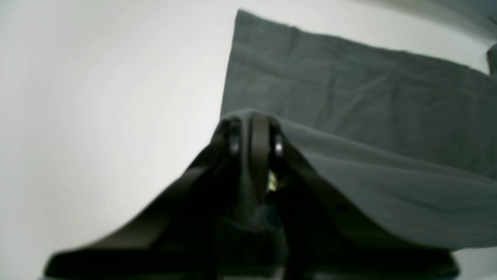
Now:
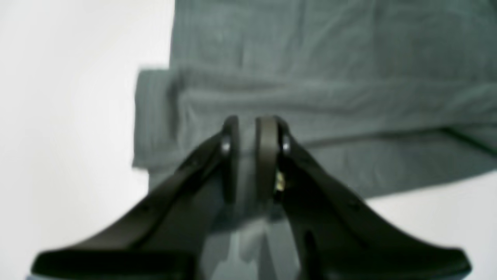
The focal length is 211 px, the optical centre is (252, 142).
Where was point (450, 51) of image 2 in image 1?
[456, 132]
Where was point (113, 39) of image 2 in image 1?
[174, 97]
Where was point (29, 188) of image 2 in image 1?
[95, 228]
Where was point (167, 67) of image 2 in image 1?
[218, 127]
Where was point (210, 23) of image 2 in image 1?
[256, 90]
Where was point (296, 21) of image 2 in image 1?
[327, 94]
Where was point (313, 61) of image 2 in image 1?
[340, 131]
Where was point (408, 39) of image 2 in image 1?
[421, 119]
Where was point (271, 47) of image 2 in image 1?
[305, 116]
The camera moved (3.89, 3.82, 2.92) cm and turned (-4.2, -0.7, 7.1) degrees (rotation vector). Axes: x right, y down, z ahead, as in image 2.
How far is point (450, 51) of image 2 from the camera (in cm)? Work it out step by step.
Match in image 1: (456, 132)
Lens distortion: small
With the camera's turn undone = (456, 132) rotated by (4.2, 0.7, -7.1) degrees = (459, 90)
Disparity in y = 90 − 51 = 39 px
Pixels from centre = 90 − 142 = -52 px
Depth = (focal length × move down − pixels from centre × move ahead) ÷ disparity = (211 × 3.82 − (-52) × 2.92) ÷ 39 = (806.02 − (-151.84)) ÷ 39 = 957.86 ÷ 39 = 24.6 cm
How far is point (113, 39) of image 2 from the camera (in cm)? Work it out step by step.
Match in image 1: (174, 97)
Lens distortion: small
With the camera's turn undone = (174, 97) rotated by (4.2, 0.7, -7.1) degrees = (170, 91)
Disparity in x = 170 − 113 = 57 px
Pixels from centre = 170 − 252 = -82 px
Depth = (focal length × move right − pixels from centre × move ahead) ÷ disparity = (211 × 3.89 − (-82) × 2.92) ÷ 57 = (820.79 − (-239.44)) ÷ 57 = 1060.23 ÷ 57 = 18.6 cm
